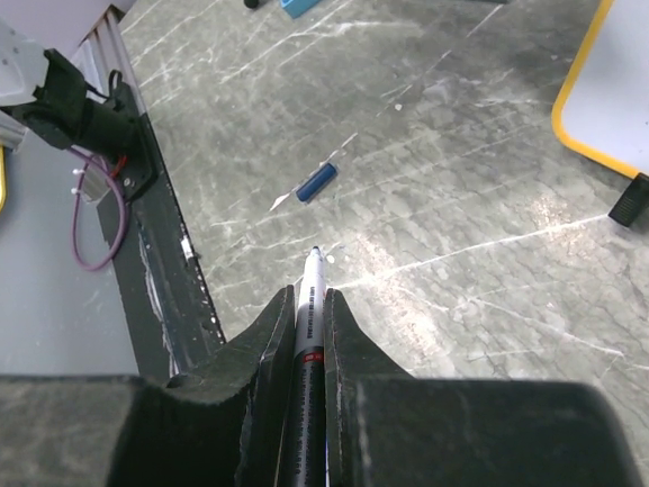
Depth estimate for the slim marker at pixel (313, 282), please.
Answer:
16.5 cm.
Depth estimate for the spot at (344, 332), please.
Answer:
10.5 cm.
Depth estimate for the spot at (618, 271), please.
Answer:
26.5 cm.
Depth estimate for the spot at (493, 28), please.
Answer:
34.8 cm.
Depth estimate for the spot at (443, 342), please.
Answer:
31.1 cm.
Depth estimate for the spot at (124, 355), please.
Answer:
49.1 cm.
